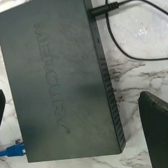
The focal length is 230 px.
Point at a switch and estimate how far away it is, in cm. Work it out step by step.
Pixel: (61, 77)
Opposite edges: (10, 88), (106, 65)
Size in the image = sqrt((106 - 10)^2 + (88 - 65)^2) = 99 px
Real size: about 10.1 cm
Depth = focal length * real size / size in the image = 230 * 10.1 / 99 = 23.5 cm
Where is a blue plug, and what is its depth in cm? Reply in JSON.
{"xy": [10, 149], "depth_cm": 25.4}
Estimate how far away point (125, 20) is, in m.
0.217
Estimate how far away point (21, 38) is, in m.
0.229
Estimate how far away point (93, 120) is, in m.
0.208
